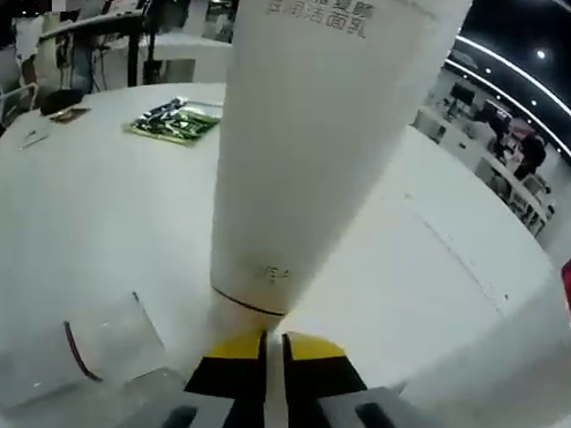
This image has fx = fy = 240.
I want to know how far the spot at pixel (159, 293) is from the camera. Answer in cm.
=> Depth: 13.4 centimetres.
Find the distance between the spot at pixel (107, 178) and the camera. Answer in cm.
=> It's roughly 19.4 centimetres from the lens.
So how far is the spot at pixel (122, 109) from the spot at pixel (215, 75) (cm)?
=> Estimated: 175.8 centimetres.
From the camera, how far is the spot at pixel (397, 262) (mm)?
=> 222 millimetres or so.
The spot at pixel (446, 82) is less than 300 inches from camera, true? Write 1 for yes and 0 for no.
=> 1
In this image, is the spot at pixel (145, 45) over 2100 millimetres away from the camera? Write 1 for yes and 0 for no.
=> 0
